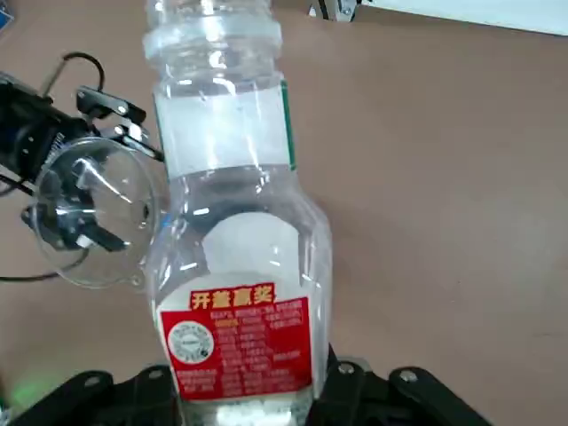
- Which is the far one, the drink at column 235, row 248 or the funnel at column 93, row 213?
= funnel
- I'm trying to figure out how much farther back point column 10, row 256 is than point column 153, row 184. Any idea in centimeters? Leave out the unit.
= 45.1
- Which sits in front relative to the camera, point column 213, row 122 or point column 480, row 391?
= point column 213, row 122
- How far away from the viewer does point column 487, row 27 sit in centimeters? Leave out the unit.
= 52.4
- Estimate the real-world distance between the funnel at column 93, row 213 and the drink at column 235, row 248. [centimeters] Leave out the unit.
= 28.2
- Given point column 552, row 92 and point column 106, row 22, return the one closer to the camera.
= point column 552, row 92
